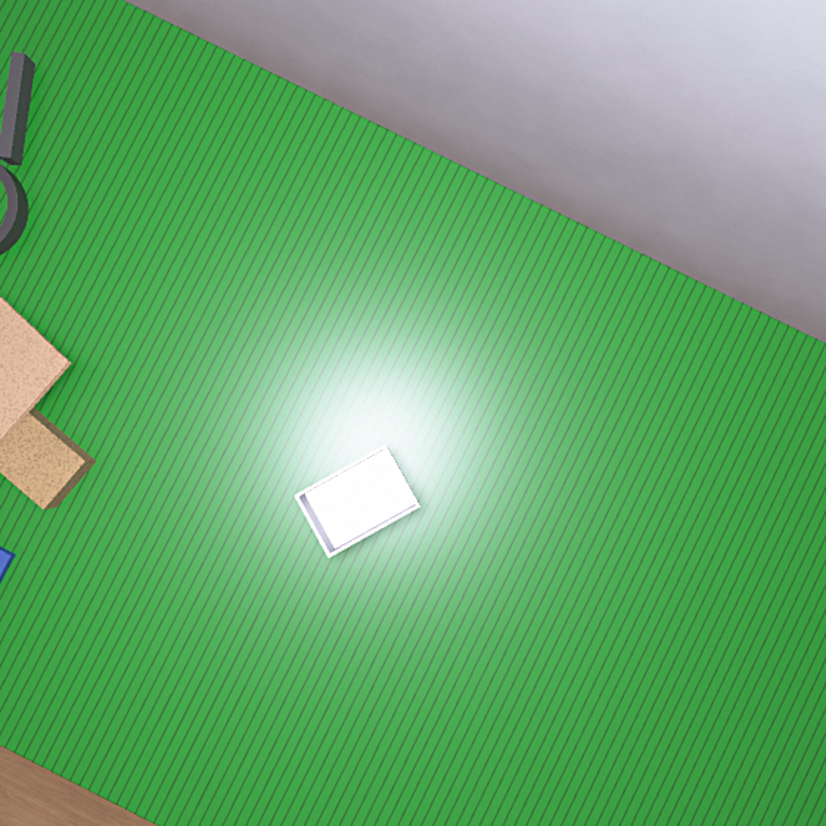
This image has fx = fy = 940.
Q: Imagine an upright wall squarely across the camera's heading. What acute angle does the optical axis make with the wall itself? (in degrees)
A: 3 deg
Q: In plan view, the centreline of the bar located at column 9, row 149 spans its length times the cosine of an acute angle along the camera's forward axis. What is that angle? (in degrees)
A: 4 deg
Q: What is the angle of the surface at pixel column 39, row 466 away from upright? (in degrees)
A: 90 deg
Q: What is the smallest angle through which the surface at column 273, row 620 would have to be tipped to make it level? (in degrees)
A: 0 deg
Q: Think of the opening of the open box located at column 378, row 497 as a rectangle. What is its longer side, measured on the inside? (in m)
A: 0.085 metres
